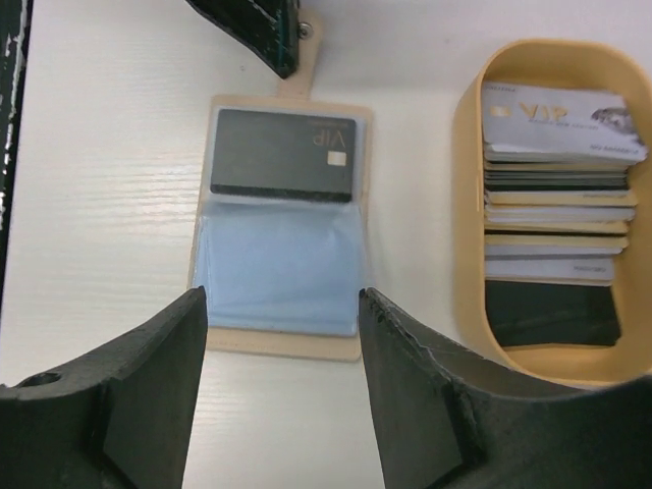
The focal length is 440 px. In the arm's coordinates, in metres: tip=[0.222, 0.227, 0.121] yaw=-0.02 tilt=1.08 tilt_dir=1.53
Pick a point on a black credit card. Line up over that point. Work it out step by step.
Black credit card: pixel (283, 153)
Where the gripper would land: (276, 310)
Offset right in the picture: about 0.004 m
Offset up in the picture: about 0.097 m
Picture right, in the arm's axes = (cos(yaw), sin(yaw)) = (cos(-0.02), sin(-0.02)) = (1.000, -0.020)
Picture up, in the arm's axes = (-sin(yaw), cos(yaw)) = (0.020, 1.000)
Move = offset right * picture right + offset up * picture up = 0.004 * (1.000, -0.020) + 0.097 * (0.020, 1.000) = (0.006, 0.097) m
Goal = tip + move = (0.222, 0.227) + (0.006, 0.097) = (0.228, 0.324) m
Distance to move = sqrt(0.006^2 + 0.097^2) = 0.097 m
Already lined up (within 0.02 m)? 0.097 >= 0.02, so no
